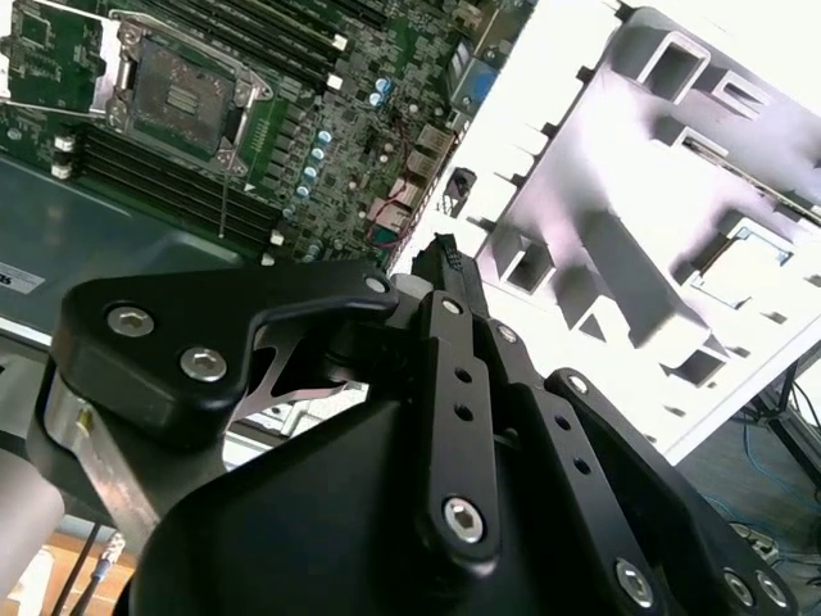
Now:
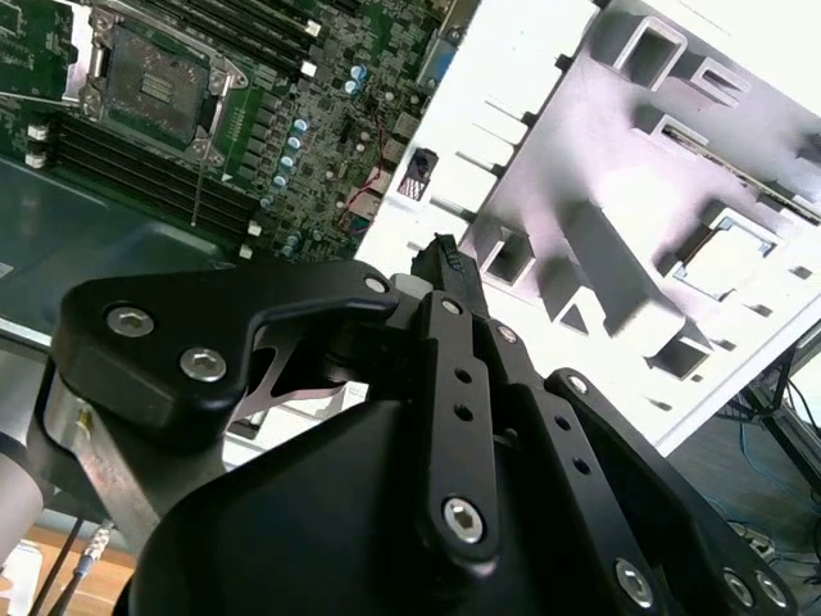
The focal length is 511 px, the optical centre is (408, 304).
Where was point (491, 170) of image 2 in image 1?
[511, 179]
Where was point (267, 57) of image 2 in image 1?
[292, 69]
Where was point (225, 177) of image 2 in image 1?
[247, 187]
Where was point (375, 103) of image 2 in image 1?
[399, 115]
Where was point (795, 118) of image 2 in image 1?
[814, 129]
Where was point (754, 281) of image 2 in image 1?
[770, 289]
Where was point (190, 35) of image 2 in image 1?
[216, 47]
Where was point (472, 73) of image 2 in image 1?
[514, 96]
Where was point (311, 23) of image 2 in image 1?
[338, 37]
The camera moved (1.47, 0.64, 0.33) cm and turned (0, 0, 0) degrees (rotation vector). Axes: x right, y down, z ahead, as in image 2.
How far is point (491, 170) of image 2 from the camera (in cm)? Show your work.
Match in image 1: (511, 179)
Lens distortion: small
With the camera's turn undone = (511, 179) rotated by (0, 0, 0) degrees = (511, 179)
Disparity in x = 511 - 491 = 20 px
Pixels from centre = 511 - 408 = 103 px
Depth = (focal length · move right - pixels from centre · move ahead) / disparity = (511 · 1.47 - 103 · 0.33) / 20 = (751.17 - 33.99) / 20 = 717.18 / 20 = 35.9 cm
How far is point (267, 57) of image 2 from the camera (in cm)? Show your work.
Match in image 1: (292, 69)
Lens distortion: small
With the camera's turn undone = (292, 69) rotated by (0, 0, 0) degrees = (292, 69)
Disparity in x = 292 - 267 = 25 px
Pixels from centre = 292 - 408 = -116 px
Depth = (focal length · move right - pixels from centre · move ahead) / disparity = (511 · 1.47 - (-116) · 0.33) / 25 = (751.17 - (-38.28)) / 25 = 789.45 / 25 = 31.6 cm
